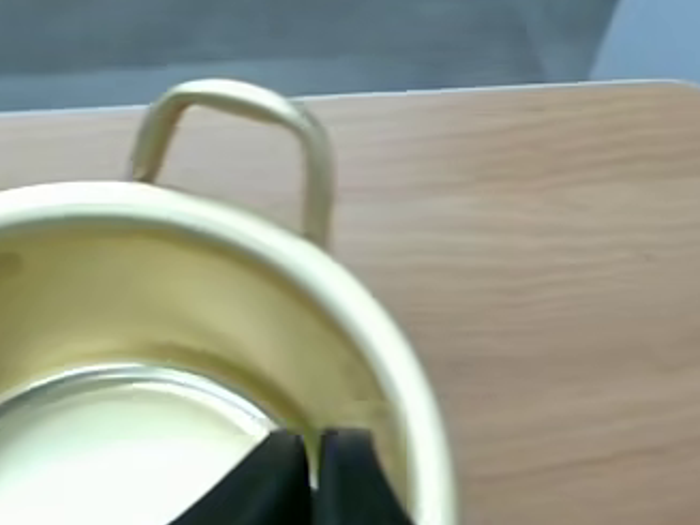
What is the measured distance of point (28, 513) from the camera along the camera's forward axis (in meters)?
0.213

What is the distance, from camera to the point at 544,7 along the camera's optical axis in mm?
1611

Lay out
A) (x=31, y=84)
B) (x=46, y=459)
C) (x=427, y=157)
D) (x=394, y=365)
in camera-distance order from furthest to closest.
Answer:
(x=31, y=84) > (x=427, y=157) > (x=46, y=459) > (x=394, y=365)

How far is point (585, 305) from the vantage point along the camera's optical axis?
0.962 feet

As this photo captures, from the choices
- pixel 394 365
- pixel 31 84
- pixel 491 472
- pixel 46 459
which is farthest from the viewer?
pixel 31 84

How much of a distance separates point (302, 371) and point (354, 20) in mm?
1389

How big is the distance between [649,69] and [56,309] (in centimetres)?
34.8

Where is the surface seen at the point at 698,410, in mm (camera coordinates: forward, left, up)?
(274, -118, -50)

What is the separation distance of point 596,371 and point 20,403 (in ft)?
0.589

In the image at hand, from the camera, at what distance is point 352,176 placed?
31.7cm

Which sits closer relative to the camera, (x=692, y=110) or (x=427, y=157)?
(x=427, y=157)

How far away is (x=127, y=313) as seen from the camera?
231mm

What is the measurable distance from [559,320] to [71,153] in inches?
7.42

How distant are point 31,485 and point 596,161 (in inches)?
9.27

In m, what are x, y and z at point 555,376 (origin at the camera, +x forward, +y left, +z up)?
(0.277, -0.070, -0.038)

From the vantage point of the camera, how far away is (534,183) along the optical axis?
1.058 feet

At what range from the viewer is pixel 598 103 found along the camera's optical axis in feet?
1.151

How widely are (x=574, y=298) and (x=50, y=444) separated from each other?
177 millimetres

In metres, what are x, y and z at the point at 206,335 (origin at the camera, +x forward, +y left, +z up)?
(0.232, 0.039, -0.020)

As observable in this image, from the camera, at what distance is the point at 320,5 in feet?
5.056

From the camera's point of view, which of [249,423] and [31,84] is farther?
[31,84]

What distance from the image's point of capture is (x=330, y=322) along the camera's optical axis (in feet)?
0.678

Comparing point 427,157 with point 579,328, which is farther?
point 427,157
